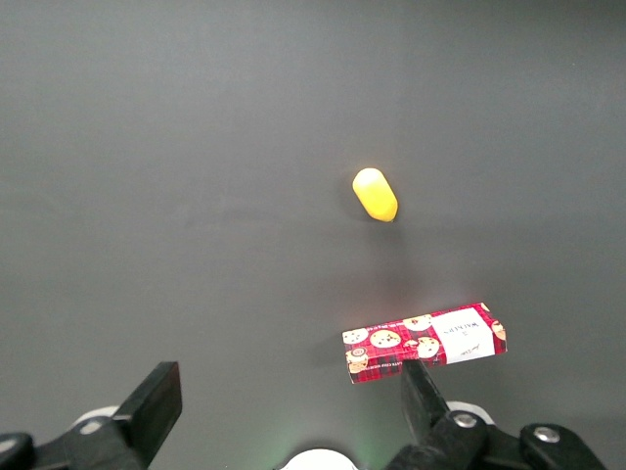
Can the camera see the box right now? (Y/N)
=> Y.
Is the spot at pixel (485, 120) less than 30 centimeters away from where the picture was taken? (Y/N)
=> N.
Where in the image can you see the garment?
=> I can't see the garment here.
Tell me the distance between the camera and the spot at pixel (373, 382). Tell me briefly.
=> 66.6 centimeters, roughly.
